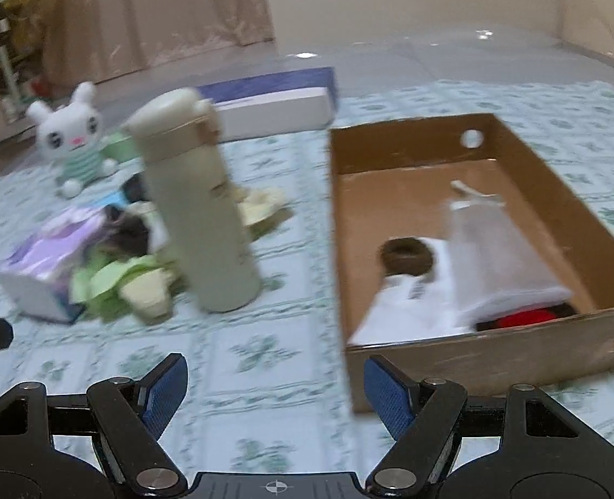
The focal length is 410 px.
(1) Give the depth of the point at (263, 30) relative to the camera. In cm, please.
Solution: Looks like 190.7 cm.
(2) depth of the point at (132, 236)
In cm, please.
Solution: Close to 38.2 cm.
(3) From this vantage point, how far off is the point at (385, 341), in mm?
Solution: Estimated at 255 mm.
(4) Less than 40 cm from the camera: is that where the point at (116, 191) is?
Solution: no
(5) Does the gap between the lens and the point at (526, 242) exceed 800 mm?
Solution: no
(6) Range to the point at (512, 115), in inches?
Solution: 23.9 in or so.
